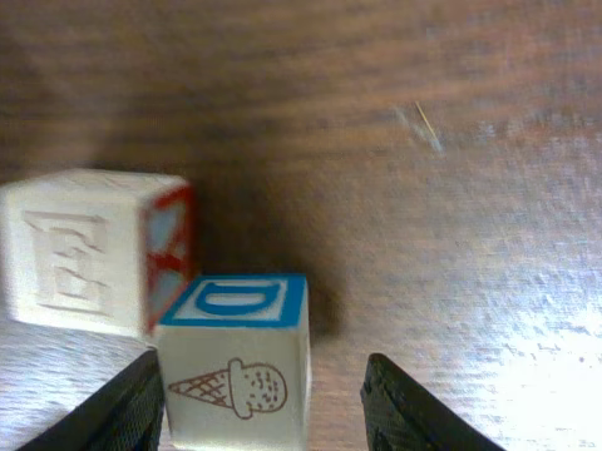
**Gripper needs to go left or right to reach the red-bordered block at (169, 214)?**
left

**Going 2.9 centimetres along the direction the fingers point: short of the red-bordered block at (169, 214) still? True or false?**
False.

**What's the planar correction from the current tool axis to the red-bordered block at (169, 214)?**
2.2 centimetres to the left / 3.3 centimetres up.

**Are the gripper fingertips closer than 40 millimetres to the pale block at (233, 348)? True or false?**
True.

